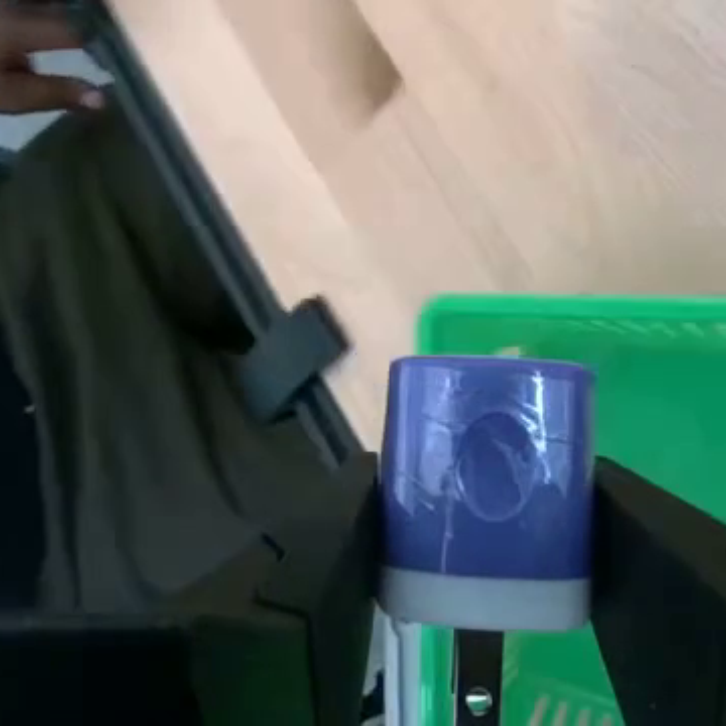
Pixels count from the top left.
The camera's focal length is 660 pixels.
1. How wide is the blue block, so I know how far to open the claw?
2.8 cm
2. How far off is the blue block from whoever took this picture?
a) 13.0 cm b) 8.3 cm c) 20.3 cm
b
